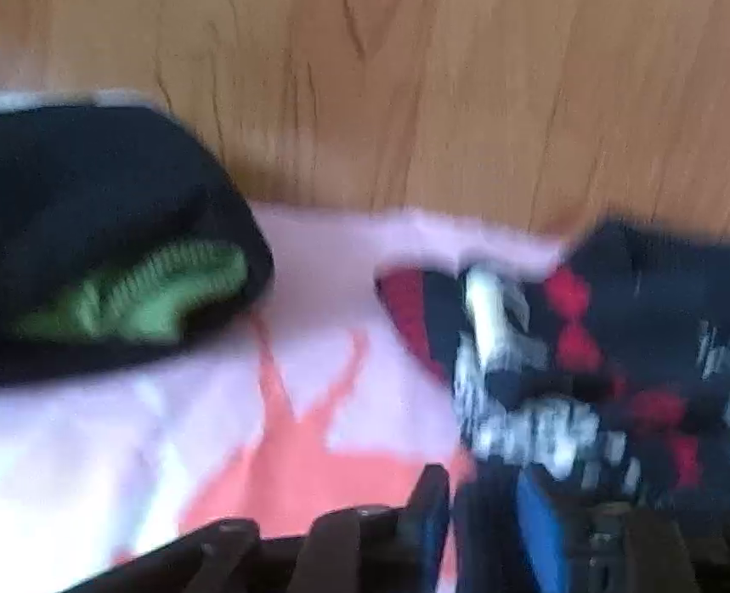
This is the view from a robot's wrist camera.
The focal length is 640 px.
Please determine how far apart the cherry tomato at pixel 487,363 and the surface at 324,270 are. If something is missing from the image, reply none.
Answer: none
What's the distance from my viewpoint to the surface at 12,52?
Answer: 37.5 cm from the camera.
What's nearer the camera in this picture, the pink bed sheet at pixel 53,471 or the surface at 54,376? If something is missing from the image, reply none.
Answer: The nearer one is the pink bed sheet at pixel 53,471.
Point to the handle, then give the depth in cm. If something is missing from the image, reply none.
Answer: none
